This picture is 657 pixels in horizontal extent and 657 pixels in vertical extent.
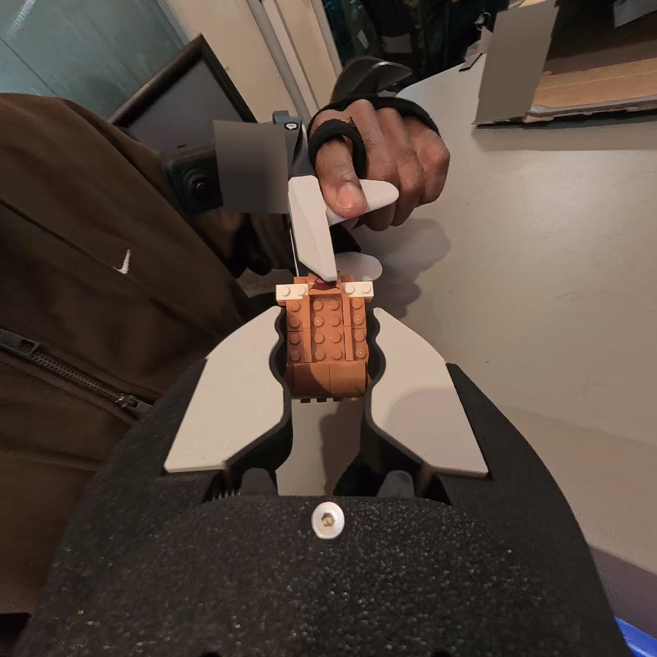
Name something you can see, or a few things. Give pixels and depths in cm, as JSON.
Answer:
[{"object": "studded brown brick lego block", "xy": [325, 334], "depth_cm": 13.2}]

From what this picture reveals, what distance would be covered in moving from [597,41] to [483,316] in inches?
17.22

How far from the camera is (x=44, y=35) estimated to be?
170.5cm

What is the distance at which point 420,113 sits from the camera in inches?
7.30

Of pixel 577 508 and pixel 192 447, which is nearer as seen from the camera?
pixel 192 447

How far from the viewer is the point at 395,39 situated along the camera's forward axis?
158.4cm

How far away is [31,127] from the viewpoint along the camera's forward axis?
0.725 ft

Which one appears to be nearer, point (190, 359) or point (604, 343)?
point (604, 343)

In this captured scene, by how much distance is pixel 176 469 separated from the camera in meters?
0.061

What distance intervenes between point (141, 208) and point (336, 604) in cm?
34.3

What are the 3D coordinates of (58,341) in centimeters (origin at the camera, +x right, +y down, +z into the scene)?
(-19.5, 1.0, 19.9)

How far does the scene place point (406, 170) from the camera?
0.583 ft

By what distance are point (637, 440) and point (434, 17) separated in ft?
6.238

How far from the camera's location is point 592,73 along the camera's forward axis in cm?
32.3

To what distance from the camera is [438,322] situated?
0.238m

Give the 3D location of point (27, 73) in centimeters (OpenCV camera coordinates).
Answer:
(-194.1, -164.5, 178.0)

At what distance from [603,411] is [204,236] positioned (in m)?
0.417

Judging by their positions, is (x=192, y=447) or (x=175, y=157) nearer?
(x=192, y=447)
